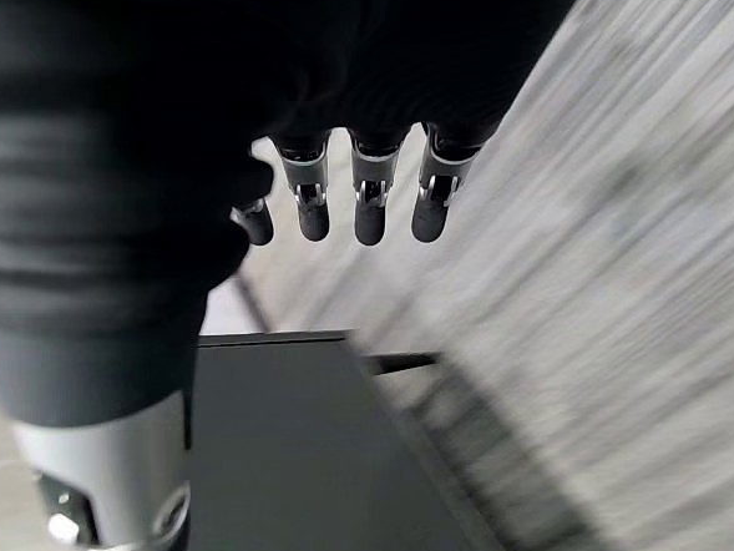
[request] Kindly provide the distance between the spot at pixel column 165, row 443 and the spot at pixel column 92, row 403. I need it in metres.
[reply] 0.016m
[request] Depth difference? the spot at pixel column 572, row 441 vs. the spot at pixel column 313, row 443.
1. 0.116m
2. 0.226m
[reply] 2.
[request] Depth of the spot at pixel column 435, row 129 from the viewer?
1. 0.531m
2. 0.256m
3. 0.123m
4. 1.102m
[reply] 3.
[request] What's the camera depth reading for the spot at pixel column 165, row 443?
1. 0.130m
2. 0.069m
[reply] 2.
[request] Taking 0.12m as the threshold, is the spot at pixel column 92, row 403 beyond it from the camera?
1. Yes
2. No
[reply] 2.
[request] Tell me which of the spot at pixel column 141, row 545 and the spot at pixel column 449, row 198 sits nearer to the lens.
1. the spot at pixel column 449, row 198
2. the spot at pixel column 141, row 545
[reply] 2.
